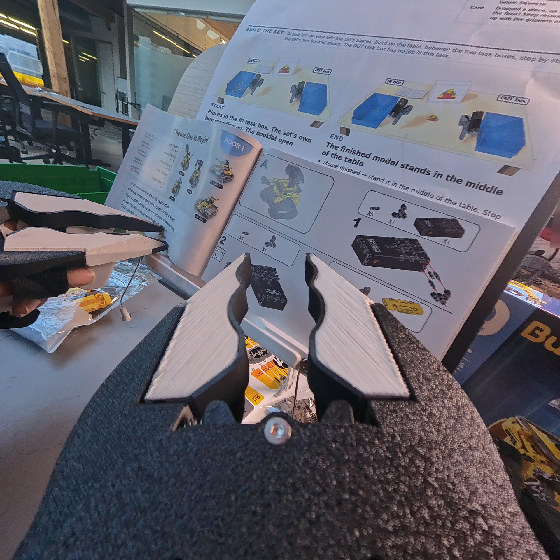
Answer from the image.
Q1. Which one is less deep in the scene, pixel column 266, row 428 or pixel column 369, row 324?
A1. Pixel column 266, row 428

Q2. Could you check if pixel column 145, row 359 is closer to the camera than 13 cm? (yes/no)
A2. Yes

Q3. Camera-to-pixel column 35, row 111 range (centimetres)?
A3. 242.1 cm

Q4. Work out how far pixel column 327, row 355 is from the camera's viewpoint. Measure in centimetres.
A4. 7.4 cm

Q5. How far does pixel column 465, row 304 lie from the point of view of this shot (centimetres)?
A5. 13.9 cm

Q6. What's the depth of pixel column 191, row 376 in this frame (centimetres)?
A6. 6.7 cm

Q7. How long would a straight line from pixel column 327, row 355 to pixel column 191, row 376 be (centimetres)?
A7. 4.1 cm

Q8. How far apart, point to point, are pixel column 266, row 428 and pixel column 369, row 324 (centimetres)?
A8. 5.1 cm

